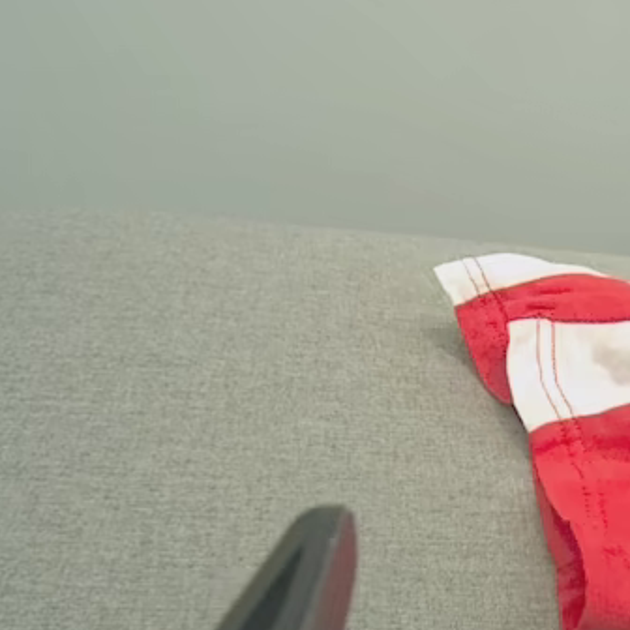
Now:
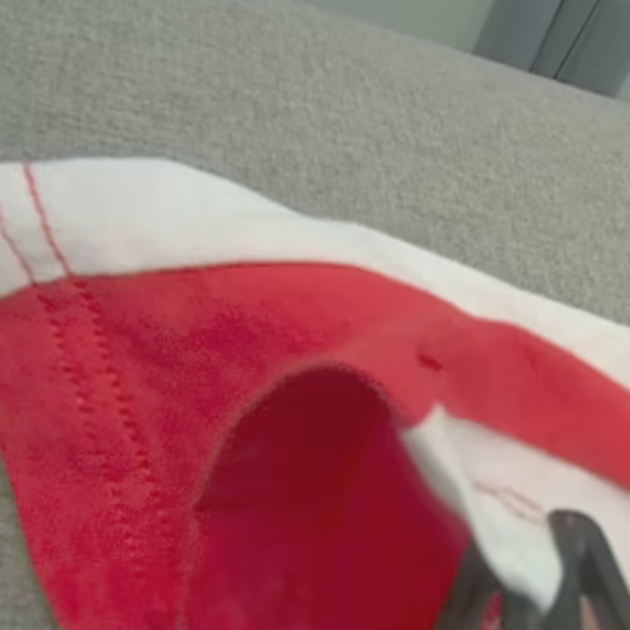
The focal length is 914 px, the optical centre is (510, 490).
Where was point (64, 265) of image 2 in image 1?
[489, 287]
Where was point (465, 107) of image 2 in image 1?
[626, 265]
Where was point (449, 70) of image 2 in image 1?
[615, 256]
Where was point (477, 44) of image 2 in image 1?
out of view
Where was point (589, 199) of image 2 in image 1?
out of view
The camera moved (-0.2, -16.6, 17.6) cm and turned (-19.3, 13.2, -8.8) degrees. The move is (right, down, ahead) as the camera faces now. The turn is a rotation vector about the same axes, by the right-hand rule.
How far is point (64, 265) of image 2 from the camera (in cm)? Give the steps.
Match in image 1: (489, 287)
Lens distortion: small
Corrected for the turn = (489, 287) rotated by (19.3, -13.2, 8.8) degrees = (317, -109)
Disparity in y = -109 − 265 = -374 px
Pixels from centre = -109 − 490 = -599 px
Depth = (focal length × move down − pixels from centre × move ahead) / disparity = (914 × (-16.6) − (-599) × 17.6) / (-374) = (-15172.4 − (-10542.4)) / (-374) = -4630 / (-374) = 12.4 cm
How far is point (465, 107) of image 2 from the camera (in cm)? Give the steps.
Match in image 1: (626, 265)
Lens distortion: small
Corrected for the turn = (626, 265) rotated by (19.3, -13.2, 8.8) degrees = (479, -95)
Disparity in y = -95 − 107 = -202 px
Pixels from centre = -95 − 490 = -585 px
Depth = (focal length × move down − pixels from centre × move ahead) / disparity = (914 × (-16.6) − (-585) × 17.6) / (-202) = (-15172.4 − (-10296)) / (-202) = -4876.4 / (-202) = 24.1 cm
